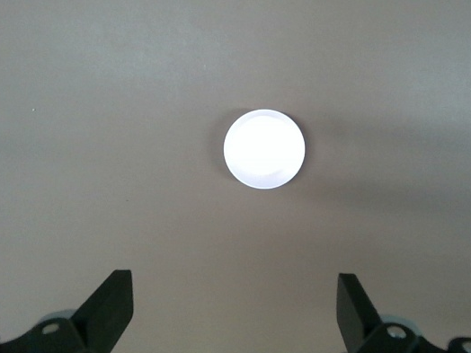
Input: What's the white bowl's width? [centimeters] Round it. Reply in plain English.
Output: Something like 13 cm.
